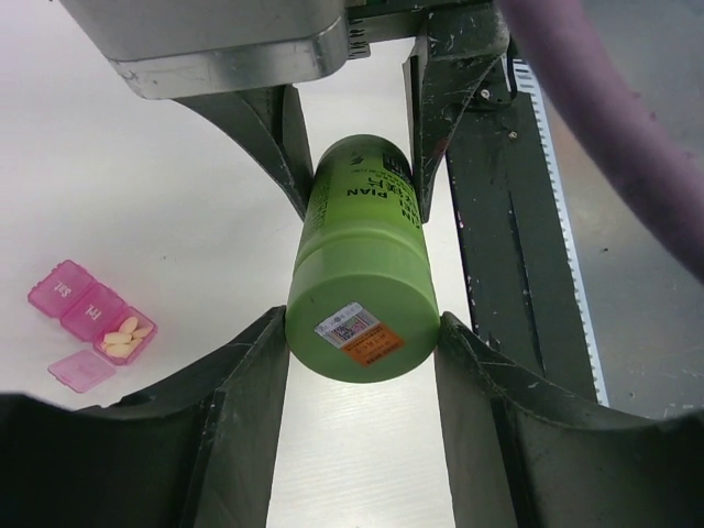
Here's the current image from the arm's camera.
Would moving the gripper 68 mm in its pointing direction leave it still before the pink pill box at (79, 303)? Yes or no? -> Yes
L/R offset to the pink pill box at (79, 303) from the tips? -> I'd say 204 mm left.
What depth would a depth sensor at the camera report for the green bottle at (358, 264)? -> It's about 123 mm away.
